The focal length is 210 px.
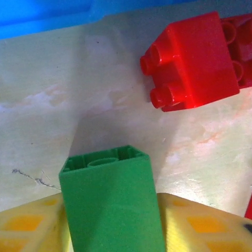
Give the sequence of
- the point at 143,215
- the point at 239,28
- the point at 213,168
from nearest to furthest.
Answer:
the point at 143,215 → the point at 239,28 → the point at 213,168

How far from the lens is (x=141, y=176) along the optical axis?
7.1 cm

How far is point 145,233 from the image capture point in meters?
0.071

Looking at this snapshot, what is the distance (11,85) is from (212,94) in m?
0.086

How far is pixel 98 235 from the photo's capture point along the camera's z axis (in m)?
0.069

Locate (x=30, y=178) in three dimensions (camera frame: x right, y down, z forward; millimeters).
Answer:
(-45, 25, 94)

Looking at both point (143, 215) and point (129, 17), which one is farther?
point (129, 17)

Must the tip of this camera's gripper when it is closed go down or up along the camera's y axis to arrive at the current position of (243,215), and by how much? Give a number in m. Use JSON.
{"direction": "down", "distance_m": 0.019}

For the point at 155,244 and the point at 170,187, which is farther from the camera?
the point at 170,187

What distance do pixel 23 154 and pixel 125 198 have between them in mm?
54

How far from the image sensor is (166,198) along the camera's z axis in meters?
0.085

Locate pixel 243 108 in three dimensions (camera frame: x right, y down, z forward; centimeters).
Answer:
(6.3, -0.9, 11.5)

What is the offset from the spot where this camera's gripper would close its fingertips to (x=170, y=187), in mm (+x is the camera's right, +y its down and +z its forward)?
(28, 2, 13)

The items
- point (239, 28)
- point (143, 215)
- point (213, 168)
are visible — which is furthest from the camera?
point (213, 168)

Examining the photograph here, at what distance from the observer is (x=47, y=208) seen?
7.1 centimetres

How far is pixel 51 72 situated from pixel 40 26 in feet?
0.092

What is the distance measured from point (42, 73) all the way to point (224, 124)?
9.6cm

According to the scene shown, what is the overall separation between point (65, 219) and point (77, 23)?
0.072 m

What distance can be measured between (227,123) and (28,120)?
0.102m

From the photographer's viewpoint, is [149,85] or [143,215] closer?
[143,215]

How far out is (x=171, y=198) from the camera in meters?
0.085

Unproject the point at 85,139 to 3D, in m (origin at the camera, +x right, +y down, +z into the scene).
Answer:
(-0.020, 0.007, 0.099)

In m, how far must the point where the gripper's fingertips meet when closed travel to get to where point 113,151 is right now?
0.018

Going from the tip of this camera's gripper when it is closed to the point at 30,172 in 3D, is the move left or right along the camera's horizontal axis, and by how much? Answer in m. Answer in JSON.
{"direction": "left", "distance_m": 0.039}

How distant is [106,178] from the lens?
0.069 metres

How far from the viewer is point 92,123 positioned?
0.099 m

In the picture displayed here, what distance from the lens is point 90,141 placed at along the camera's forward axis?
9.9 centimetres
